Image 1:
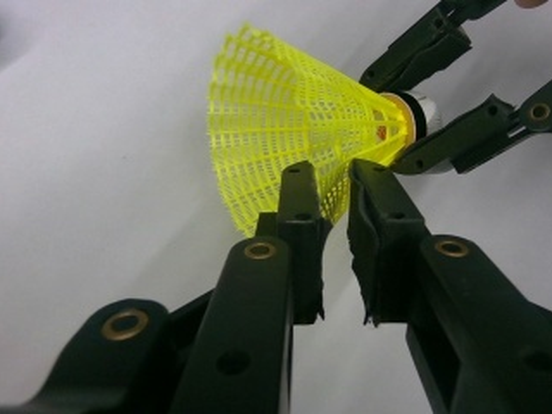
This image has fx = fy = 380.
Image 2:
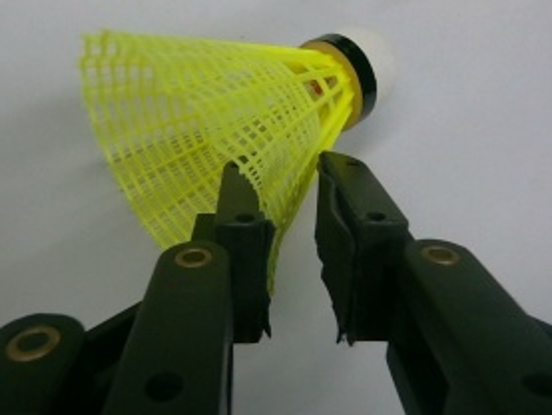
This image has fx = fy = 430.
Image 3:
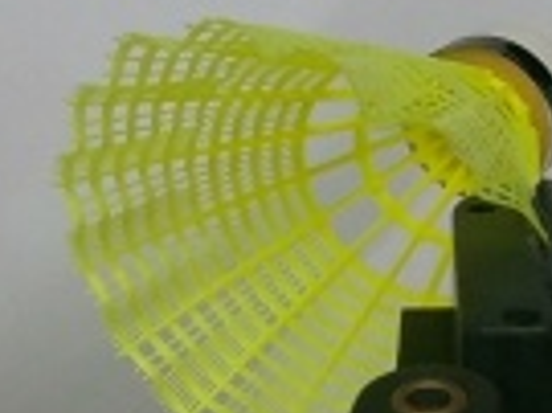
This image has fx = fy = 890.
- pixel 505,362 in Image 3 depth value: 3.3 in
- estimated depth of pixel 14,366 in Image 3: 9.3 in
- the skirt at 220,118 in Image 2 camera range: 3.6 in
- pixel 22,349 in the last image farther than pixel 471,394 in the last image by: 6.3 in
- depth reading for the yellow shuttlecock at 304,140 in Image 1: 4.8 in
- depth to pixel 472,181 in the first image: 6.7 in
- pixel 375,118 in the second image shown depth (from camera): 5.5 in
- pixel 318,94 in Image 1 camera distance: 4.4 in
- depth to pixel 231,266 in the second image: 3.0 in
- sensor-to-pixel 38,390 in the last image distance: 9.2 in
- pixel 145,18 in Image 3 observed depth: 10.6 in
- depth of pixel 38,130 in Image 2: 4.8 in
